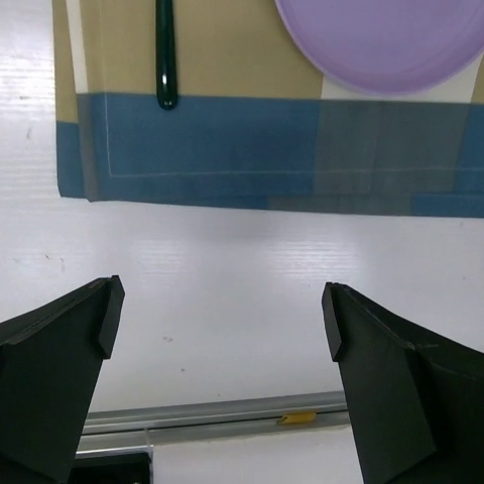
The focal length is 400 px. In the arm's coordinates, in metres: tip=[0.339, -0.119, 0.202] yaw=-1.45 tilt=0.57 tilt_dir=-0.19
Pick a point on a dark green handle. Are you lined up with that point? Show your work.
Dark green handle: at (165, 25)
Spot straight below the gripper: (185, 188)
Gap right in the picture ≈ -0.011 m
Gap up in the picture ≈ 0.118 m
Picture right, in the arm's axes = (cos(yaw), sin(yaw)) = (cos(-1.45), sin(-1.45)) = (0.121, -0.993)
Picture up, in the arm's axes = (-sin(yaw), cos(yaw)) = (0.993, 0.121)
Move = gap right * picture right + gap up * picture up = -0.011 * (0.121, -0.993) + 0.118 * (0.993, 0.121) = (0.116, 0.025) m
Goal = tip + move = (0.339, -0.119) + (0.116, 0.025) = (0.455, -0.094) m
Length of the move = sqrt(0.116^2 + 0.025^2) = 0.119 m
Lined up (within 0.02 m)? 0.119 >= 0.02, so no
